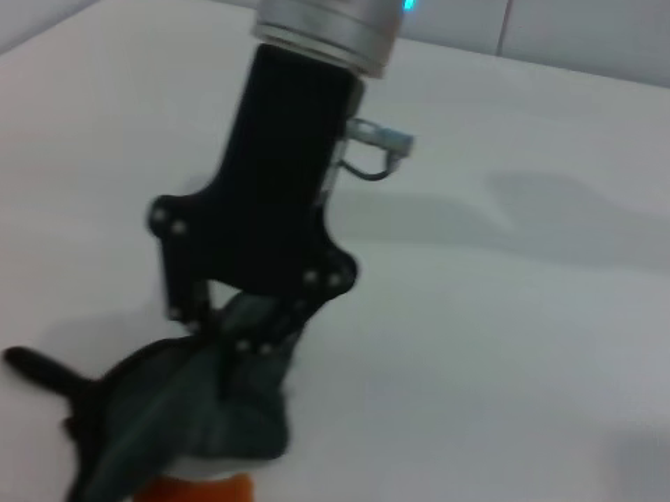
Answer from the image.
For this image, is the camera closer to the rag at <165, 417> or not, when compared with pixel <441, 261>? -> yes
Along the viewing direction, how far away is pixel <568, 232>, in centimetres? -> 57.7 cm
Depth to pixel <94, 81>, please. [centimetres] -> 68.1 cm
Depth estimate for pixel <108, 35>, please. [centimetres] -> 76.2 cm
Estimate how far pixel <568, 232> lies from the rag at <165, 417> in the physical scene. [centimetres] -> 33.7 cm
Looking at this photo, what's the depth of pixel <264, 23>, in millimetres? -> 318 mm
